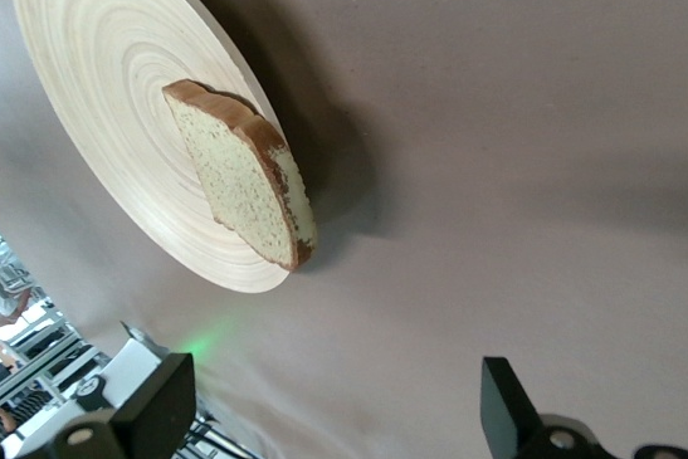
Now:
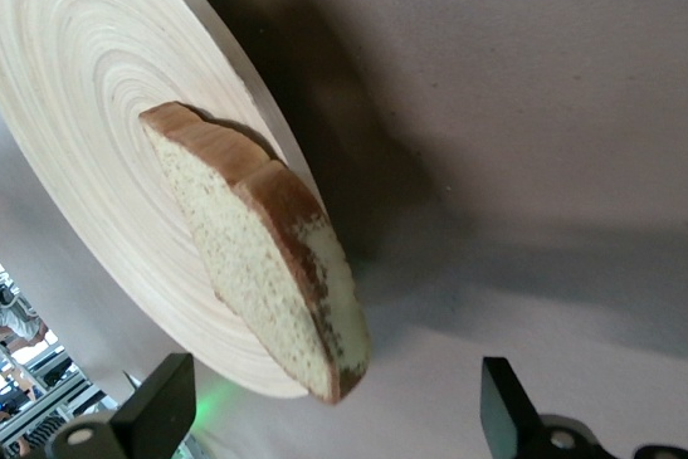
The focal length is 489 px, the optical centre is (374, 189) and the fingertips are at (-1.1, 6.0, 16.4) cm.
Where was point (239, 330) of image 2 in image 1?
[232, 248]
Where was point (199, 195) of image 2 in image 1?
[207, 141]
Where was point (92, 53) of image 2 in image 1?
[123, 44]
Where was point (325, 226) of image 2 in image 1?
[286, 152]
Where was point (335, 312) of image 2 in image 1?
[292, 203]
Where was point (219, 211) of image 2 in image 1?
[222, 149]
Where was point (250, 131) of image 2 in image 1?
[241, 98]
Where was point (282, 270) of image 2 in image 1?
[262, 178]
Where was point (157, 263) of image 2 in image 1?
[166, 203]
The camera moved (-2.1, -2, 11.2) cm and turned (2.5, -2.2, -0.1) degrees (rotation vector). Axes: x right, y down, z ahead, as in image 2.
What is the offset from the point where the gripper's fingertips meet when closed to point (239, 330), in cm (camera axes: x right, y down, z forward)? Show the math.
In image 1: (232, 248)
Lens distortion: small
With the camera's turn undone = (232, 248) rotated by (-2.5, 2.2, 0.1) degrees = (251, 269)
Shift in y = 269 − 330 = -61 px
Pixels from centre = 269 − 189 = 80 px
Depth = (focal length × move down − pixels from centre × move ahead) ÷ shift = (489 × (-2) − 80 × 11.2) ÷ (-61) = (-978 − 896) ÷ (-61) = -1874 ÷ (-61) = 30.7 cm
Right of the camera = (x − centre x) × depth ÷ focal length = (239 − 374) × 30.7 ÷ 489 = -8.5 cm
Down from the camera = (y − centre y) × depth ÷ focal length = (330 − 189) × 30.7 ÷ 489 = 8.9 cm
From the fingertips = (right, down, depth) − fingertips = (-8.5, 8.9, 30.7) − (-1.1, 6.0, 16.4) = (-7.4, 2.9, 14.3) cm
Between the fingers? no
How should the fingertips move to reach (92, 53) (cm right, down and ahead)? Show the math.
In image 1: (123, 44)
Lens distortion: small
With the camera's turn undone = (123, 44) rotated by (-2.5, 2.2, 0.1) degrees = (149, 69)
Shift in x = 149 − 92 = 57 px
Pixels from centre = 149 − 374 = -225 px
Depth = (focal length × move right − pixels from centre × move ahead) ÷ shift = (489 × (-2.1) − (-225) × 11.2) ÷ 57 = (-1026.9 − (-2520)) ÷ 57 = 1493.1 ÷ 57 = 26.2 cm
Right of the camera ≈ -15.3 cm
Down from the camera ≈ -7.4 cm
From the fingertips = (right, down, depth) − fingertips = (-15.3, -7.4, 26.2) − (-1.1, 6.0, 16.4) = (-14.2, -13.4, 9.8) cm
Between the fingers? no
